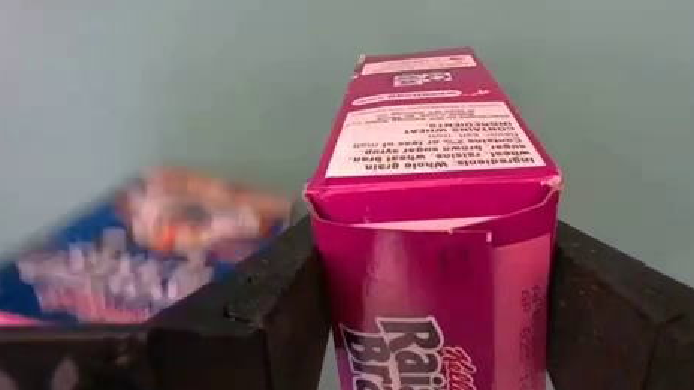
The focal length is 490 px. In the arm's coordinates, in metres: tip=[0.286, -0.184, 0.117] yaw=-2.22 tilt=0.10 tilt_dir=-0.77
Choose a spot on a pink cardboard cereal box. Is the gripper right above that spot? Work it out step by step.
Pink cardboard cereal box: at (434, 226)
Spot straight below the gripper: (427, 225)
Error right in the image ≈ -0.002 m
Error up in the image ≈ 0.014 m
Image right, in the arm's axes = (cos(yaw), sin(yaw)) = (cos(-2.22), sin(-2.22)) = (-0.605, -0.797)
Image up, in the arm's axes = (-sin(yaw), cos(yaw)) = (0.797, -0.605)
Move = error right * image right + error up * image up = -0.002 * (-0.605, -0.797) + 0.014 * (0.797, -0.605) = (0.012, -0.007) m
New position = tip + move = (0.286, -0.184) + (0.012, -0.007) = (0.298, -0.191) m
Length of the move = sqrt(0.012^2 + (-0.007)^2) = 0.014 m
Lined up (within 0.02 m)? 0.014 < 0.02, so yes
